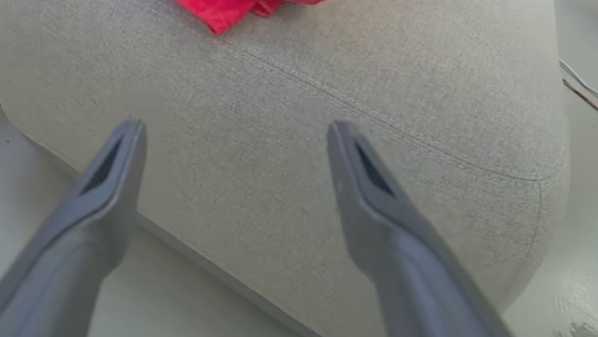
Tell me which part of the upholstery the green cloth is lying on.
The cloth is red, not green; it's at the top edge of the view.

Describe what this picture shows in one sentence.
Two grey gripper fingers are held over a light grey upholstered surface with stitched seams, with part of a red cloth at the top edge and a pale floor around it.

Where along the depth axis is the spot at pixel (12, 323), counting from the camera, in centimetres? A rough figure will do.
6 cm.

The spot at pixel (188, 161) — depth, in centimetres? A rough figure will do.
38 cm.

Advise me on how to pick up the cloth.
Pinch a loose fold and lift gently.

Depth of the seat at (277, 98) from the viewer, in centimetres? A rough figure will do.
34 cm.

